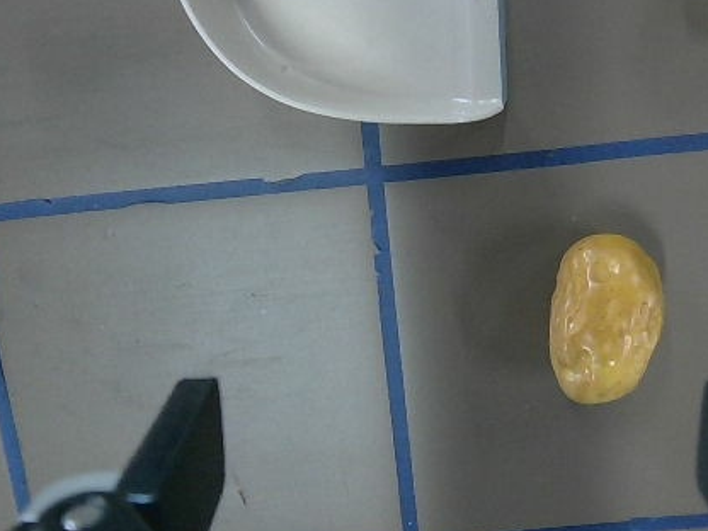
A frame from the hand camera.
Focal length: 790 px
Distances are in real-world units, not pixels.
Going straight from the point at (125, 400) to the point at (62, 456) covers 0.051 meters.
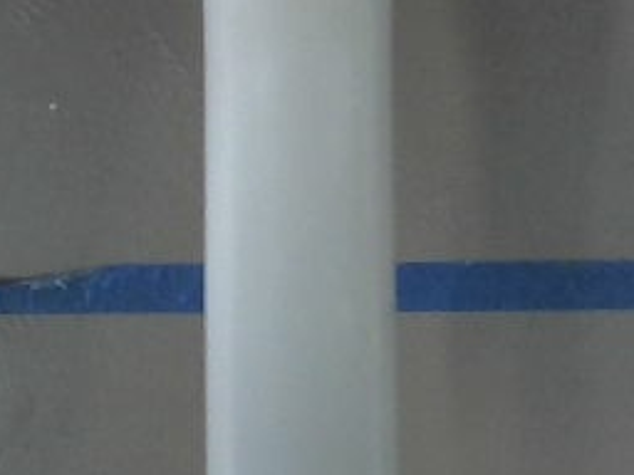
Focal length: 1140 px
Going straight from the point at (370, 6) to the point at (397, 157) covers 0.066 meters.
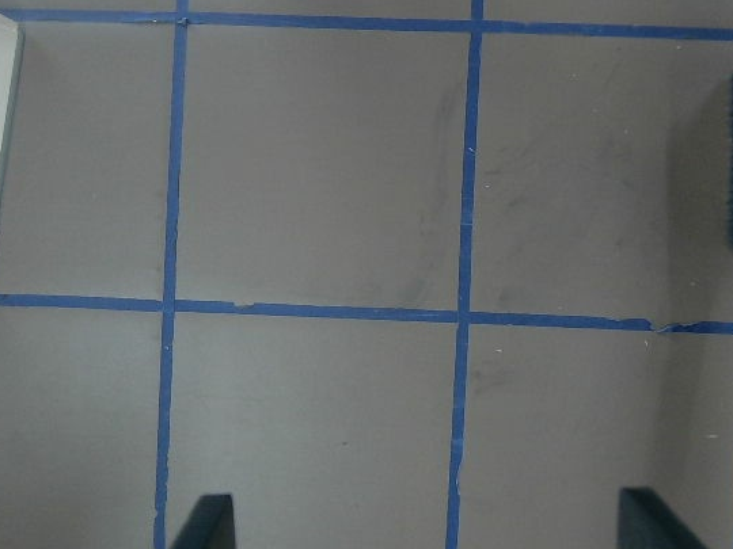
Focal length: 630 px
Going straight from the point at (57, 380) to the point at (334, 111) covers 0.323 meters.
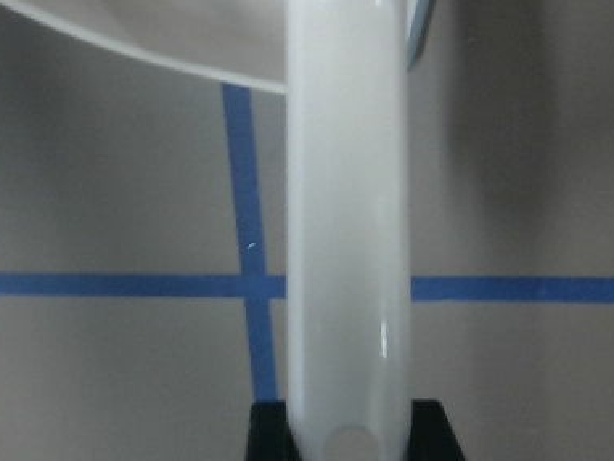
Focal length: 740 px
Going straight from the point at (364, 251) to the point at (474, 65) covers 0.116 meters.
